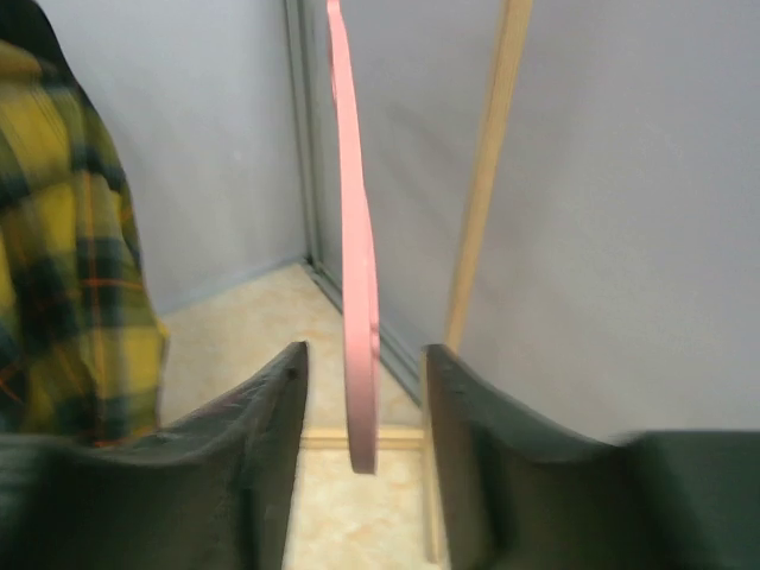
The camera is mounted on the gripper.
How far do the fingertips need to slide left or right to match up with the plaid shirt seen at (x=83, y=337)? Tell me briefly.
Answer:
About 25.0 centimetres left.
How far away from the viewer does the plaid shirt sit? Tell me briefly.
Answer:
Around 39.6 centimetres.
